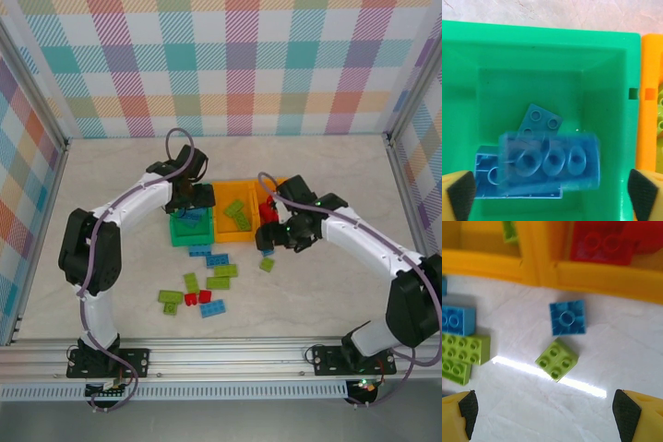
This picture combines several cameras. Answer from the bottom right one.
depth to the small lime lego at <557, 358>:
0.180m.
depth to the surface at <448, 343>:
0.205m.
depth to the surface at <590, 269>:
0.135m.
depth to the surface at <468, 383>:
0.237m.
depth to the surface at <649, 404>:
0.074m.
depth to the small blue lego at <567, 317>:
0.172m.
